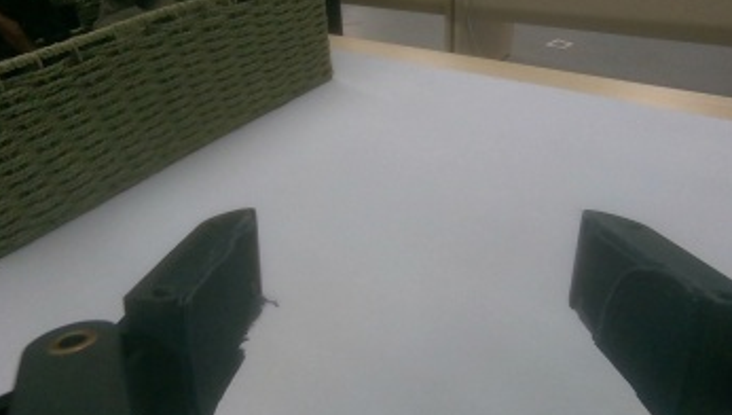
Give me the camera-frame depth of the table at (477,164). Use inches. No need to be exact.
~14 inches
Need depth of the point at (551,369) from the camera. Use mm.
~220 millimetres
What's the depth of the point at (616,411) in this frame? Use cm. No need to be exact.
~20 centimetres
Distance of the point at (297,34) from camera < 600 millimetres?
Yes
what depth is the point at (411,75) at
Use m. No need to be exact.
~0.52 metres
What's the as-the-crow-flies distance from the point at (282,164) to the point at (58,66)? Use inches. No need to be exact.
~7 inches
